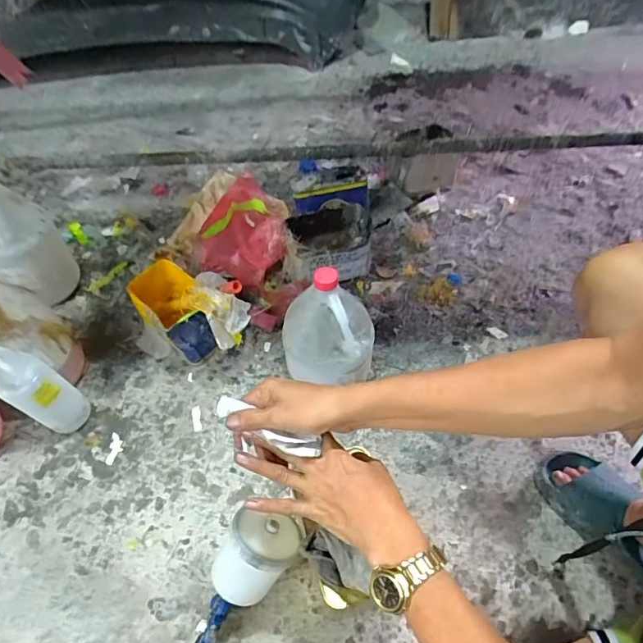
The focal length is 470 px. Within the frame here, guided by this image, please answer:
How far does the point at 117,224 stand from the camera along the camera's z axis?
115.2 cm

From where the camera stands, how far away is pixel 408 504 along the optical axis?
2.486 ft

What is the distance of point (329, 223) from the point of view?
3.353 ft

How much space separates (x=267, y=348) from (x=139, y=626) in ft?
1.729

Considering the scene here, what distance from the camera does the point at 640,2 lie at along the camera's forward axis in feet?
5.062

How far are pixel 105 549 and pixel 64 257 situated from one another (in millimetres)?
609

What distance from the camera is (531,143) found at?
0.996 metres

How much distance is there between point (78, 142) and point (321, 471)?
1331 millimetres

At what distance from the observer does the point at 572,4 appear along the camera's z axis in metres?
1.532

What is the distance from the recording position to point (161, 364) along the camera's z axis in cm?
94.0

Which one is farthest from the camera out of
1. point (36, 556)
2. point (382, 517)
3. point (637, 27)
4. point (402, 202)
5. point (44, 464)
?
point (637, 27)

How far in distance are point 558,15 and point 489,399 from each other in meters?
1.646

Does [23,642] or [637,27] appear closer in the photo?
[23,642]

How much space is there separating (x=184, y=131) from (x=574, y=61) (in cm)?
115.0

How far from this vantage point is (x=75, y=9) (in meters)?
1.410

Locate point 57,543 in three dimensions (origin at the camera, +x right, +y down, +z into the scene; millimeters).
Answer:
(-438, 371, 730)

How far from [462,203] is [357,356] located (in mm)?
560

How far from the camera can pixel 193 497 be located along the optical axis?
2.538 ft

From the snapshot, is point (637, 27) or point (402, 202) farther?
point (637, 27)

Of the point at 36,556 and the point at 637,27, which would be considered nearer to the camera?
the point at 36,556

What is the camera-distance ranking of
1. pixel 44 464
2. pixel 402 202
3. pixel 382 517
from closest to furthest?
pixel 382 517, pixel 44 464, pixel 402 202

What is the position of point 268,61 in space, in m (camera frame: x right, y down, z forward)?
(-0.165, -0.786, 1.539)

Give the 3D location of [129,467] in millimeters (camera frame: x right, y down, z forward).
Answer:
(-344, 265, 807)
